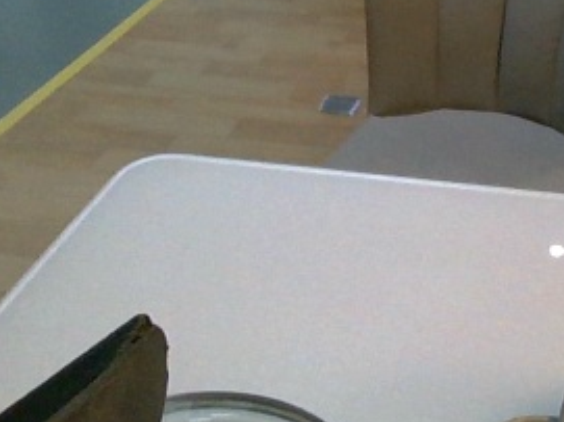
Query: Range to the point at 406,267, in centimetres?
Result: 70.5 centimetres
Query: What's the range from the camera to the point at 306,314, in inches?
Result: 26.2 inches
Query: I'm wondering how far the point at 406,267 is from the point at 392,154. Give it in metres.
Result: 0.754 metres
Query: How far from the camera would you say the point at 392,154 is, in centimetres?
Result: 144.0 centimetres
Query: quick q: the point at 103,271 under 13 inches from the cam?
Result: no
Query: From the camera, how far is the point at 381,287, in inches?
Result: 27.0 inches
